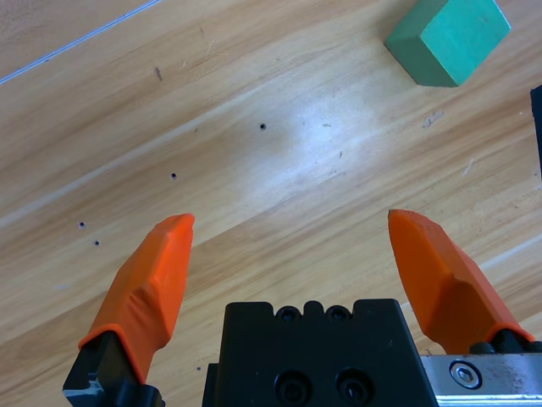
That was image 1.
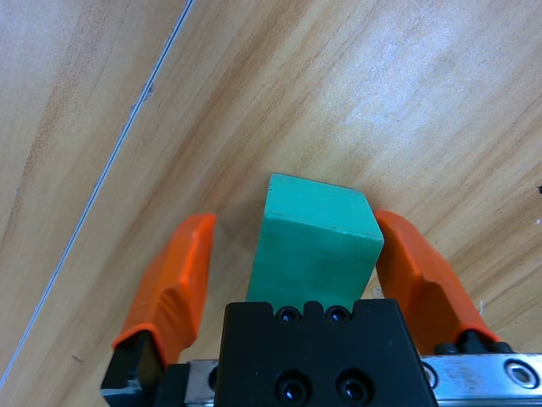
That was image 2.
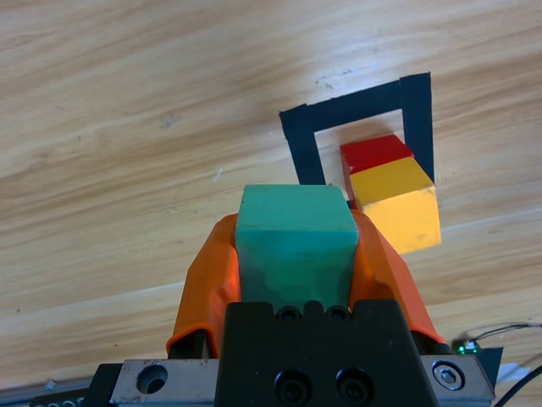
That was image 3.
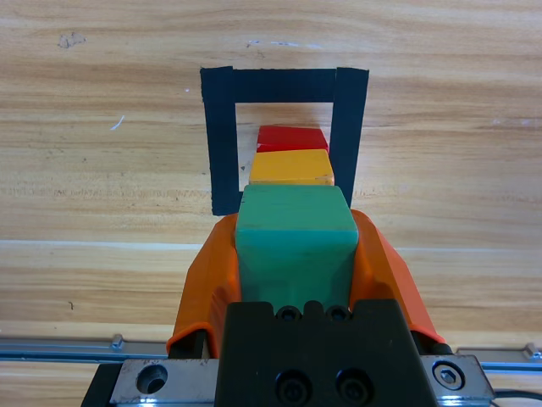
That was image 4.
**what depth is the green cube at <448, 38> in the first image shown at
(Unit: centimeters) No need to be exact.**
Approx. 18 centimetres.

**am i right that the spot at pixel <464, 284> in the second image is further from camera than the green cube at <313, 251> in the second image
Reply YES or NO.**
YES.

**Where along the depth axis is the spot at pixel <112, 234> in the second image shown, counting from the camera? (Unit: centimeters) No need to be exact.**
Approx. 16 centimetres.

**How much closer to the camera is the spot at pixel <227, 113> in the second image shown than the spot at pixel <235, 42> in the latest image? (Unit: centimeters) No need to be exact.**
6 centimetres.

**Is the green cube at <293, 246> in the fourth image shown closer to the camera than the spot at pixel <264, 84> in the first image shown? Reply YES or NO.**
YES.

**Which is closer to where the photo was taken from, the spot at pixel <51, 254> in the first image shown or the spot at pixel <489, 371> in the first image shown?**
The spot at pixel <489, 371> in the first image shown.

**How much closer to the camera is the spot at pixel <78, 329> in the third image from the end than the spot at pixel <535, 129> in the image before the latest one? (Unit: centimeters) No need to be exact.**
4 centimetres.

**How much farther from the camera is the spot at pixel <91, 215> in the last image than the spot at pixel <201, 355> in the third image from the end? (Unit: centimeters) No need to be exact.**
6 centimetres.

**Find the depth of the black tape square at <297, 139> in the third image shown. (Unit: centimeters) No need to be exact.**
Approx. 24 centimetres.

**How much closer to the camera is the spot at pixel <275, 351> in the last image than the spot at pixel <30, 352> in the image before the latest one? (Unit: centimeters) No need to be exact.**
31 centimetres.

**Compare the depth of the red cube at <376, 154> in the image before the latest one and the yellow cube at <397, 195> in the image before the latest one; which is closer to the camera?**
The yellow cube.

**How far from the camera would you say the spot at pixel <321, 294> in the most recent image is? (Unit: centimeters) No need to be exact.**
Approx. 12 centimetres.

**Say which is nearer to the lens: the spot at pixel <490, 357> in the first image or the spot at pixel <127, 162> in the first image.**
The spot at pixel <490, 357> in the first image.

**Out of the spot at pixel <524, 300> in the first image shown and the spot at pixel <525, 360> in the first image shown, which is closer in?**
The spot at pixel <525, 360> in the first image shown.

